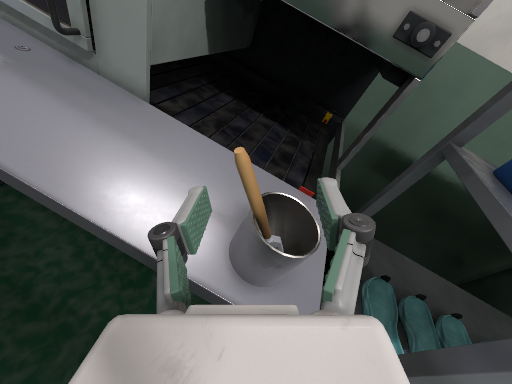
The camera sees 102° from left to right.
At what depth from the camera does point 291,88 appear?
78.4 cm

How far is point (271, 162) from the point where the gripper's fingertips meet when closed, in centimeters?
34.0

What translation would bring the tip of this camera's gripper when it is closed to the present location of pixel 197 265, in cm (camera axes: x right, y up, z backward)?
(-7.3, -7.9, -8.7)

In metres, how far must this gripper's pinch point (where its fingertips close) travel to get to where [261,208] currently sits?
0.044

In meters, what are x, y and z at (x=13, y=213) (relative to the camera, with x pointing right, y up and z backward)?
(-1.003, -0.089, -0.866)

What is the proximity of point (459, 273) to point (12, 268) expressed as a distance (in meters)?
2.131

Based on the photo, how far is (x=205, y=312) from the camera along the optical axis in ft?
0.209

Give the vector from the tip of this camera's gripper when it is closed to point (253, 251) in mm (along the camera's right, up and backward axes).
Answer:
(-6, -54, -57)

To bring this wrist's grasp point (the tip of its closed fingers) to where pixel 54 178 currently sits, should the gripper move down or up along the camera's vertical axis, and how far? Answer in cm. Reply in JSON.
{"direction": "up", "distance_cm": 2.3}

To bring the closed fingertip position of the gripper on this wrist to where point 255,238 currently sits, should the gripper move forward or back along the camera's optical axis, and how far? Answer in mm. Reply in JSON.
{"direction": "forward", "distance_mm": 48}

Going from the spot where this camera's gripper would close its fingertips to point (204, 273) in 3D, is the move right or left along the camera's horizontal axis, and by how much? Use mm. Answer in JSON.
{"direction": "left", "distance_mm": 64}

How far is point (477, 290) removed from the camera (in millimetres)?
1175

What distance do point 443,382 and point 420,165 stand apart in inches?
16.95

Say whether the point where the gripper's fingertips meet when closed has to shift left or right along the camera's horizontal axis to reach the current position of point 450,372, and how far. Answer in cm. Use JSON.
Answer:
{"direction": "right", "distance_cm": 23.3}

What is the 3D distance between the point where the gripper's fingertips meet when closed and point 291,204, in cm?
11.1

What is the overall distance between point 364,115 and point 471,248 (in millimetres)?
938

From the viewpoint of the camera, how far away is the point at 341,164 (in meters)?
0.481

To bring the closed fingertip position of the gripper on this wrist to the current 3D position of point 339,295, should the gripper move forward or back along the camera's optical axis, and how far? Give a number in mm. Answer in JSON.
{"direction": "back", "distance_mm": 81}

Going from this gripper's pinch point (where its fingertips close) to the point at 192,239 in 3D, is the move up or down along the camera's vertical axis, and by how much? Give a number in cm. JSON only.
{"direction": "down", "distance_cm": 2.2}

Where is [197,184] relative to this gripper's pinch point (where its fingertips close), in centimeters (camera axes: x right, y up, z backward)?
(-9.5, 1.8, -16.8)
